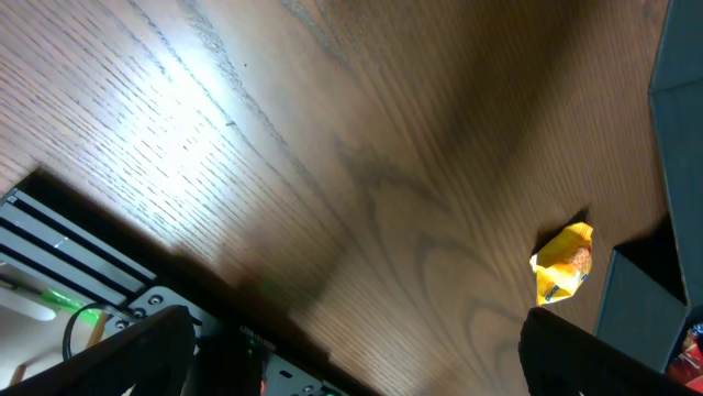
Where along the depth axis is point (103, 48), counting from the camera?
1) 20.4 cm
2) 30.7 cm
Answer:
1
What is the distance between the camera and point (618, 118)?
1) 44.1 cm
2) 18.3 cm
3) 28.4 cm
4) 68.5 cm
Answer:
3
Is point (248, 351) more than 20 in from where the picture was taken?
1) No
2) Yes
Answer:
1
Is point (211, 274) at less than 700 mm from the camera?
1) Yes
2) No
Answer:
1
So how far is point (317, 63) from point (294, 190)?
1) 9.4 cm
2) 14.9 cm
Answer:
1
